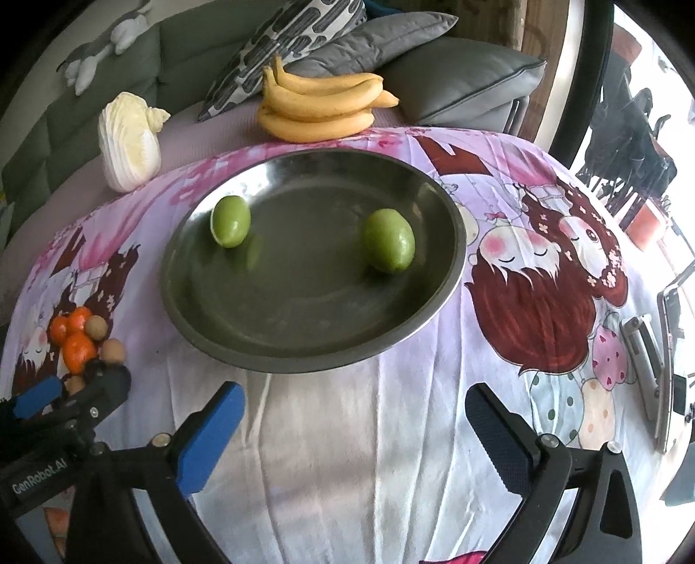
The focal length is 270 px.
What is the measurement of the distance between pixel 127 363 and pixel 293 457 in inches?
6.47

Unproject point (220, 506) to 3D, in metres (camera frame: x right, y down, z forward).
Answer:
(-0.081, 0.123, 0.114)

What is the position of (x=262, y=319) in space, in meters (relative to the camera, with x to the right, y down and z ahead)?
(-0.064, 0.010, 0.181)

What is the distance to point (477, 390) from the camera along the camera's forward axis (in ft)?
0.30

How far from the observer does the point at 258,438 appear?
5.47 inches

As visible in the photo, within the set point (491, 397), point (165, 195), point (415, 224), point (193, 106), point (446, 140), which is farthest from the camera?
point (193, 106)

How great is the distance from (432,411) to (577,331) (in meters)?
0.15

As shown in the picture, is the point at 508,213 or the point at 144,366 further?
the point at 508,213

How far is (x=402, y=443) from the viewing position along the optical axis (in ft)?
0.45

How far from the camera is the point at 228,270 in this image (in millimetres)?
205

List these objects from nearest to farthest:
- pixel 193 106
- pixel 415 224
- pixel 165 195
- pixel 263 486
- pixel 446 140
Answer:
pixel 263 486 < pixel 415 224 < pixel 165 195 < pixel 446 140 < pixel 193 106

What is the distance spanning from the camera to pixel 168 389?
0.500ft

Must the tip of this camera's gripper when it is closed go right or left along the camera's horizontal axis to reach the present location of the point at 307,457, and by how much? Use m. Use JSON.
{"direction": "left", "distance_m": 0.027}

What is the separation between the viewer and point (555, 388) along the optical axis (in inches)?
5.80

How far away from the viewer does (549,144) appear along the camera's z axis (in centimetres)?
57.8

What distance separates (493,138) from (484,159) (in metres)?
0.10

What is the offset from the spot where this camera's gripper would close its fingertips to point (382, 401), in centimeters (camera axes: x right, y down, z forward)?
(1.7, 2.0, 2.2)

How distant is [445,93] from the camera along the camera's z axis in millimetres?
325

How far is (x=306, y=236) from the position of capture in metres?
0.22

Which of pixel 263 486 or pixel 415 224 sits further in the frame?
pixel 415 224

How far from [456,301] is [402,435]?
0.334 ft

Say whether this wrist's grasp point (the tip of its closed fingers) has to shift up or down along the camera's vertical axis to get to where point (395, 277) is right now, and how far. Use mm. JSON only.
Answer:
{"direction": "up", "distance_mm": 58}

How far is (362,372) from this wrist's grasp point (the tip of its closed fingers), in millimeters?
31

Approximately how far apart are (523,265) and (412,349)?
0.14 m

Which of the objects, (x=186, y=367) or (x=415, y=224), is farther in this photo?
(x=415, y=224)

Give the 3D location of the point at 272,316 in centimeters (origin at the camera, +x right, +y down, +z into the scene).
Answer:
(-5.7, 0.8, 18.3)

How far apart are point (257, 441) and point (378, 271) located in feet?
0.48
